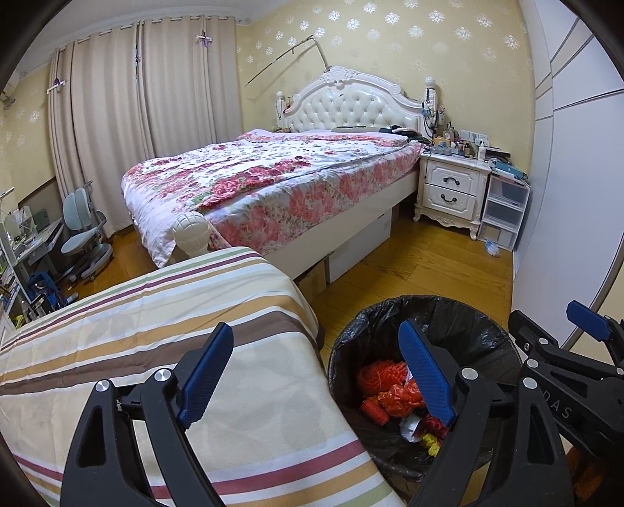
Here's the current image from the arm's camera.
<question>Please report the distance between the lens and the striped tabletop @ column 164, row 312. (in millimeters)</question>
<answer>Somewhere near 249 mm.</answer>
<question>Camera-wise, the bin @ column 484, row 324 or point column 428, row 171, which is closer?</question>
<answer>The nearer one is the bin @ column 484, row 324.</answer>
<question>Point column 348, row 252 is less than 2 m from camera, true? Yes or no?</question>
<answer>yes</answer>
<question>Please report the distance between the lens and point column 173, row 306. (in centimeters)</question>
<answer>Close to 25.9 cm.</answer>
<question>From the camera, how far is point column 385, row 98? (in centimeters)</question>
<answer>Approximately 170.2 cm.</answer>
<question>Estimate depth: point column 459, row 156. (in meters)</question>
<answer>Roughly 1.422 m.</answer>
